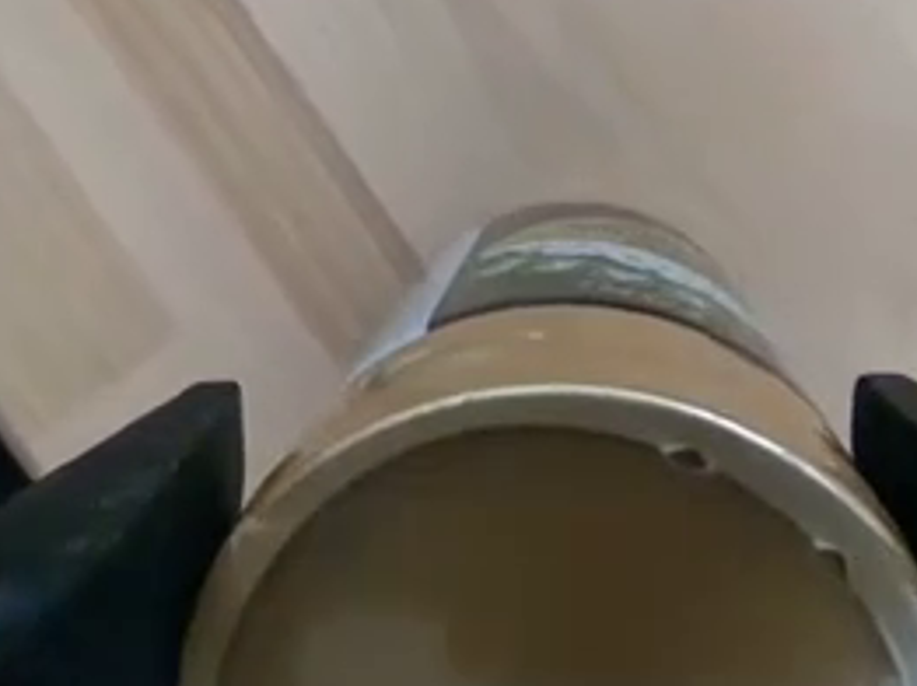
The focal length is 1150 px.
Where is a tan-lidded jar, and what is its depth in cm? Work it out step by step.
Pixel: (572, 656)
Edge pixels: (232, 538), (897, 538)
Apparent size = 897 - 232 = 665 px
True size ≈ 4.4 cm
Distance from the camera = focal length × true size / apparent size = 1150 × 4.4 / 665 = 7.6 cm
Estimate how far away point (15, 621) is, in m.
0.062
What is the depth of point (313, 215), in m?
0.203
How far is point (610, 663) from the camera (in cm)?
7.7
